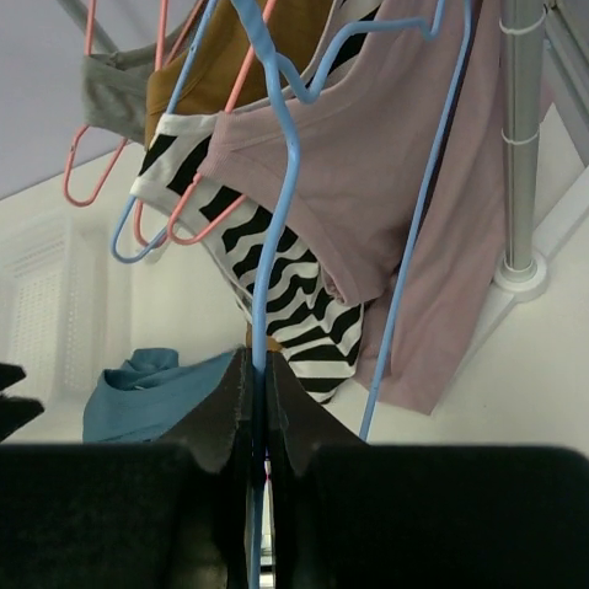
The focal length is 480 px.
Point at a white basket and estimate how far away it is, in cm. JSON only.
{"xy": [23, 305], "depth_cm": 86.9}
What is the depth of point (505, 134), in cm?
32.6
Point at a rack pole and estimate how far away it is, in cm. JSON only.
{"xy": [515, 41], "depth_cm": 25.4}
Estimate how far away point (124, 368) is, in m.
0.692
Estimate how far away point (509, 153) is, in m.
0.338
